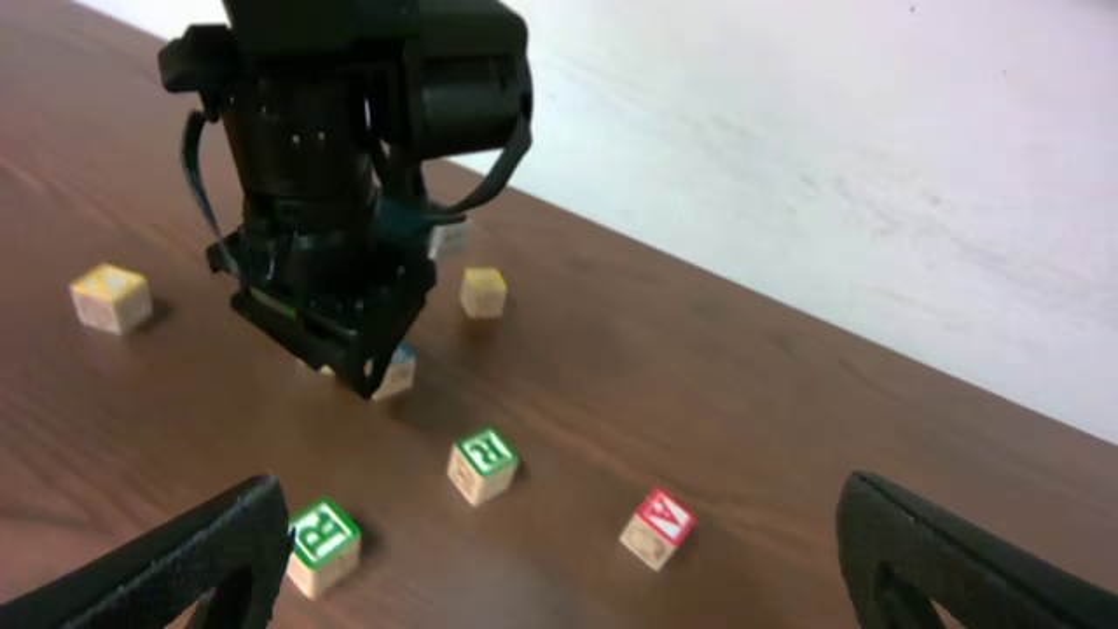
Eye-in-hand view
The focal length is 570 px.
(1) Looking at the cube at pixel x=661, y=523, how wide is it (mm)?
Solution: It's about 41 millimetres across.
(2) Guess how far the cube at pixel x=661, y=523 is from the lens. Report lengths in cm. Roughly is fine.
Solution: Approximately 34 centimetres.
